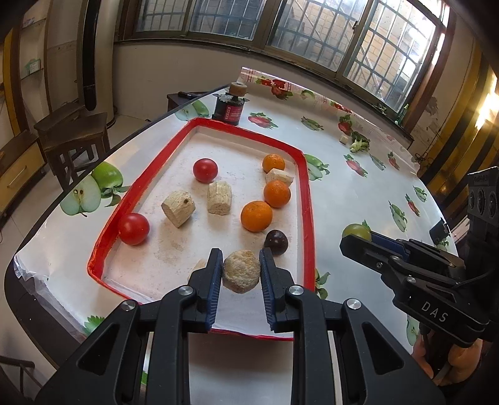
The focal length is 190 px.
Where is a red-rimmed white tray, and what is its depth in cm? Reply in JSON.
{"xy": [307, 187], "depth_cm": 26.6}
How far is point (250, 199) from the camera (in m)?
0.254
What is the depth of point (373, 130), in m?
0.563
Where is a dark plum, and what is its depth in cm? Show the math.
Location: (276, 242)
Opposite edges: (266, 234), (286, 250)
Apparent size = √((286 − 266)² + (250 − 234)²) = 26 px
Real size ≈ 2.8 cm
Depth = focal length × real size / apparent size = 190 × 2.8 / 26 = 20.5 cm
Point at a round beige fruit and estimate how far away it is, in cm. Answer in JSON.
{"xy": [242, 270], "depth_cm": 10.9}
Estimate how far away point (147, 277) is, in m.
0.157
